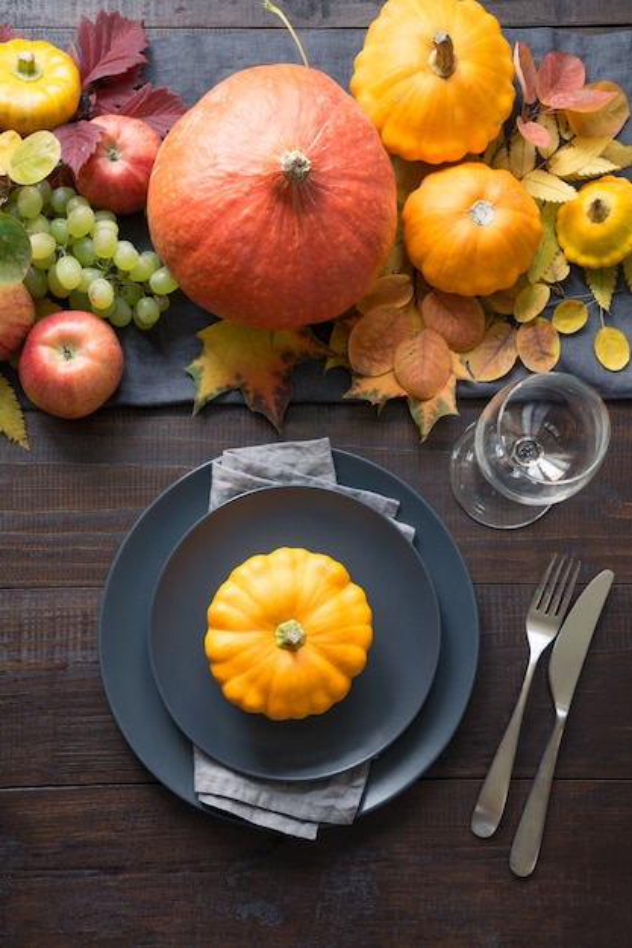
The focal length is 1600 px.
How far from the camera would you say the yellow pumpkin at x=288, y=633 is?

The yellow pumpkin at x=288, y=633 sits about 41.2 in away.

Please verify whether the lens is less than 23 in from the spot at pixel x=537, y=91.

no

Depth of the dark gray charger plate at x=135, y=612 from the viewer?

The depth is 45.0 in.

